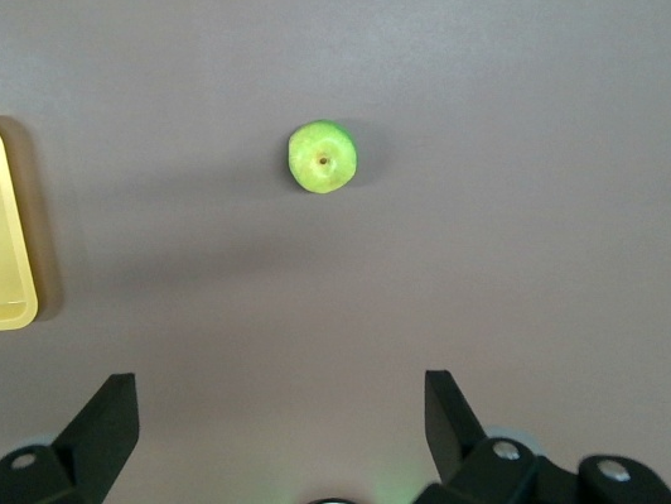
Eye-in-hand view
1. What is the fingertip distance to the apple located at x=320, y=159 (cm)?
36.8
